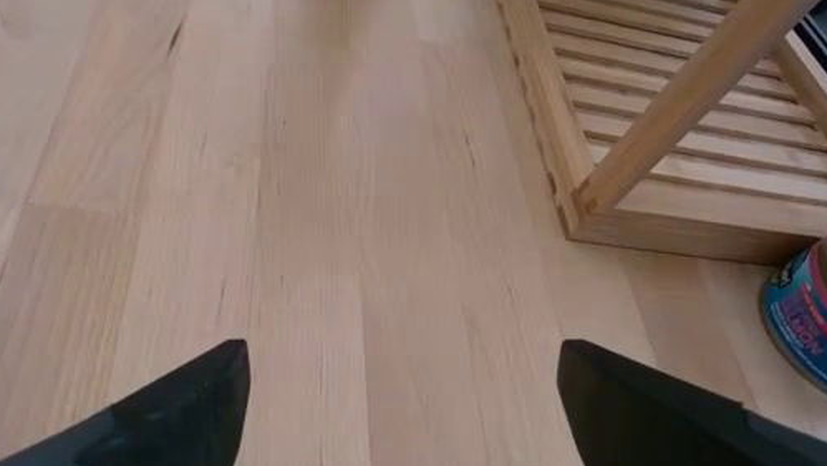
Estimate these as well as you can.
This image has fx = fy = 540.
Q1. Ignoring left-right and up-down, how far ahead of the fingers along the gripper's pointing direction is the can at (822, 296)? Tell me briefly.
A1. The can at (822, 296): 0.131 m.

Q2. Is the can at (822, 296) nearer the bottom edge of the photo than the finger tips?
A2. No.

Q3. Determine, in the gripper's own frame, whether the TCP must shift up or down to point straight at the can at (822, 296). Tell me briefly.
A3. Go down.

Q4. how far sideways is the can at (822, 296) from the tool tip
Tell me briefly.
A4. 0.205 m to the right, roughly.

